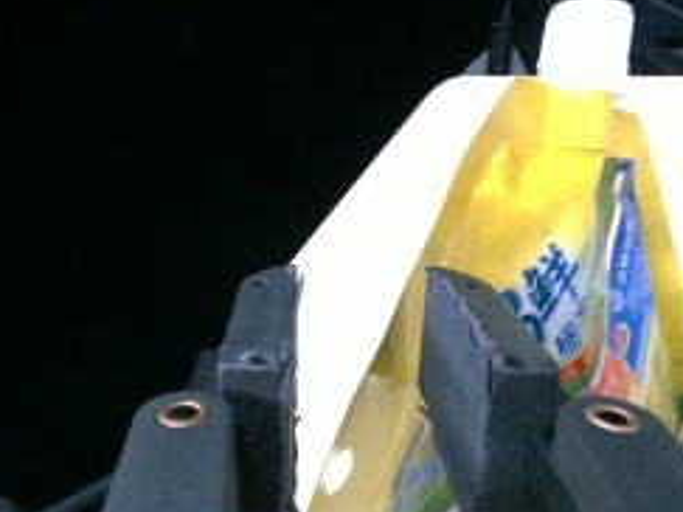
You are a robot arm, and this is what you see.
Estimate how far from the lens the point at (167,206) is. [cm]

about 100.4 cm

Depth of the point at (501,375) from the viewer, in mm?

about 75 mm

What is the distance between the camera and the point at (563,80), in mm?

about 136 mm

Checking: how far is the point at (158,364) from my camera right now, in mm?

about 1066 mm

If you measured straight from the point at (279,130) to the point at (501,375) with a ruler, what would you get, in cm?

about 106.0 cm

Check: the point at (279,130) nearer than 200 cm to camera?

yes

